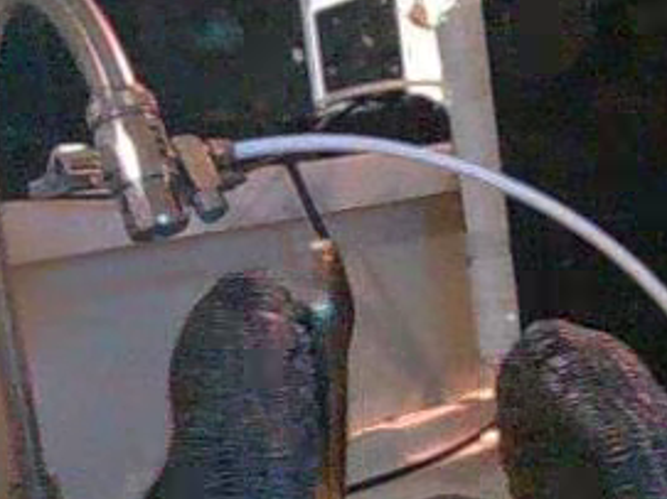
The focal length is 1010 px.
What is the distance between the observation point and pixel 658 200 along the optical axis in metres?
0.524

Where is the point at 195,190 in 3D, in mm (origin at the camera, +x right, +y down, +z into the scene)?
(-49, -20, 352)

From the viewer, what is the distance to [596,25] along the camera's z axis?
1.767 ft

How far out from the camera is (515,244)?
1.994 ft

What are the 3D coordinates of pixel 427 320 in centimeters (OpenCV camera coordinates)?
(6.9, 5.4, 73.6)

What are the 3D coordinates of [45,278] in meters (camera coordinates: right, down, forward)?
(-0.160, 0.017, 0.549)

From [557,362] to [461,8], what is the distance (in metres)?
0.536

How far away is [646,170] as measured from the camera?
0.528 metres

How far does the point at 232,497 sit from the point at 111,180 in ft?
0.942

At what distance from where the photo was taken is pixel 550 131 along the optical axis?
0.574m

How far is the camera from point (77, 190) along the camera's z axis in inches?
13.63

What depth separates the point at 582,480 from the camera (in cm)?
7.7

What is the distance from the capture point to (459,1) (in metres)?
0.606

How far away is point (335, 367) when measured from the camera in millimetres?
90

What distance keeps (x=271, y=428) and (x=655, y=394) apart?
0.033m

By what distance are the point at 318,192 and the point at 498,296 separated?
13.7 cm
